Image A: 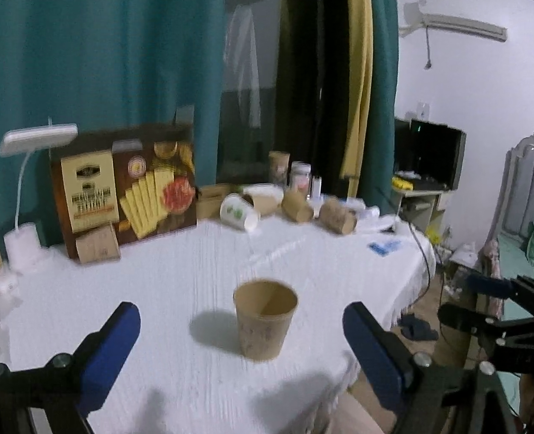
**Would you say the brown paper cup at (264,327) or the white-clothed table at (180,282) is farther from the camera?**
white-clothed table

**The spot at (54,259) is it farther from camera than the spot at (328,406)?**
yes

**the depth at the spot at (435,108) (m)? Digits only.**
1.716

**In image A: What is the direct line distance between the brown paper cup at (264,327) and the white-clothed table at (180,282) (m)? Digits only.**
0.227

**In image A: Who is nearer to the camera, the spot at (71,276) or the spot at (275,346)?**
spot at (275,346)

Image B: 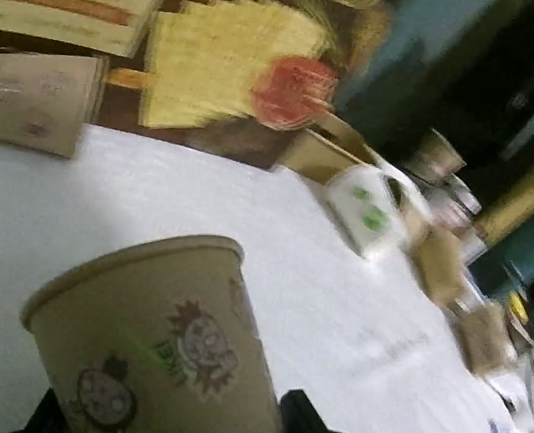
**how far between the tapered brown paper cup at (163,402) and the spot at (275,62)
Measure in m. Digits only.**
0.293

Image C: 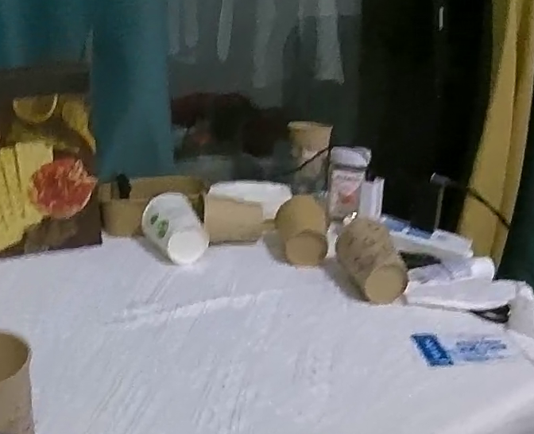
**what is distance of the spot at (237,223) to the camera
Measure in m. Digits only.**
0.653

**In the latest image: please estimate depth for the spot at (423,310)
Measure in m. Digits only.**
0.528

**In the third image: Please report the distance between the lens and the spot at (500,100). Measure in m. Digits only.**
0.976

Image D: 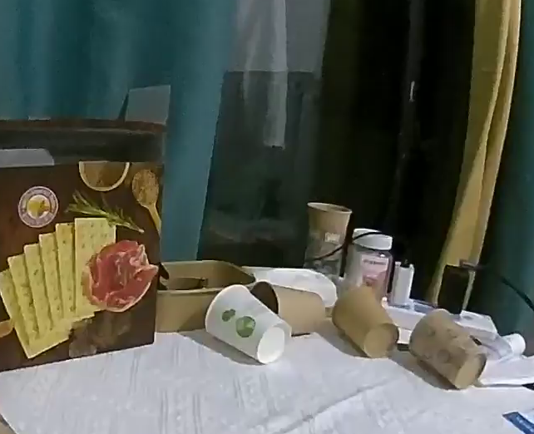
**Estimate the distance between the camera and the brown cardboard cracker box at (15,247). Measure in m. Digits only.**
0.452

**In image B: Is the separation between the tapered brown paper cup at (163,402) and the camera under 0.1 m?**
yes

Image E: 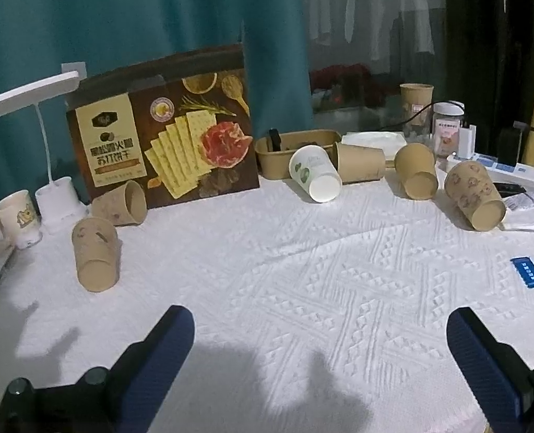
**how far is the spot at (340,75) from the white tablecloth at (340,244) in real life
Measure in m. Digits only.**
0.810

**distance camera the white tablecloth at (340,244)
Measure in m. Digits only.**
0.391

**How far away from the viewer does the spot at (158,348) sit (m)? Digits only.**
0.087

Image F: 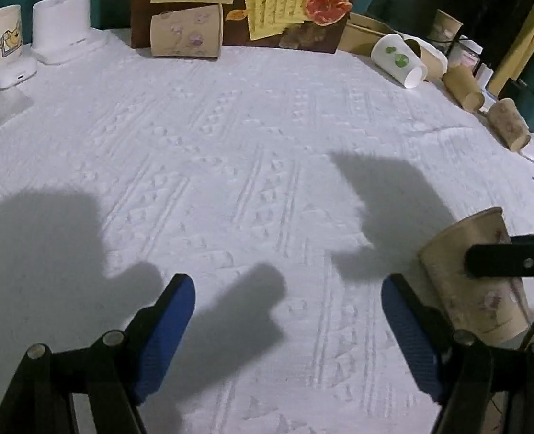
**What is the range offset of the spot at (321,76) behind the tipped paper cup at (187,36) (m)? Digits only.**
0.083

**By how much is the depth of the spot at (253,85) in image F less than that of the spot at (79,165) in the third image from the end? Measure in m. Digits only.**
0.178

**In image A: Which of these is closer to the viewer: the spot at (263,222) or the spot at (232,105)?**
spot at (263,222)

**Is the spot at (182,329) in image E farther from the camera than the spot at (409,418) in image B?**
no

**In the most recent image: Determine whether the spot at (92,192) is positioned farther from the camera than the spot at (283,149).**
no

